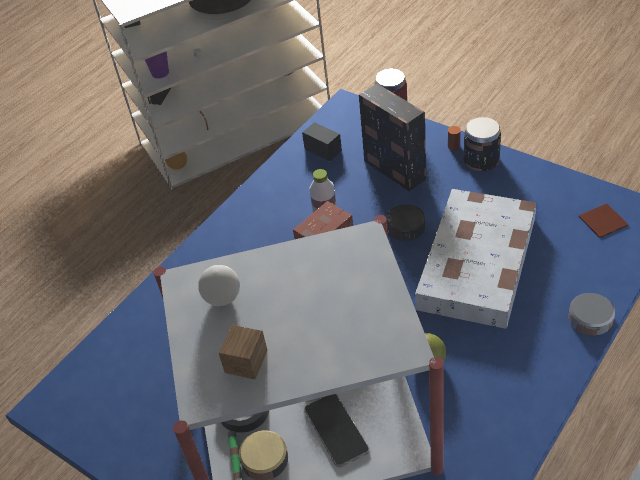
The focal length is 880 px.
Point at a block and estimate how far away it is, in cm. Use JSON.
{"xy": [243, 351], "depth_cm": 130.1}
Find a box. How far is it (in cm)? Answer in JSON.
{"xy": [393, 136], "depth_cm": 195.7}
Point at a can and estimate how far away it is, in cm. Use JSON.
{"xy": [405, 222], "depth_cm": 192.2}
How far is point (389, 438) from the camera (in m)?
1.588
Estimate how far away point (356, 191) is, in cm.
205.4
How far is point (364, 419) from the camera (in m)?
1.620
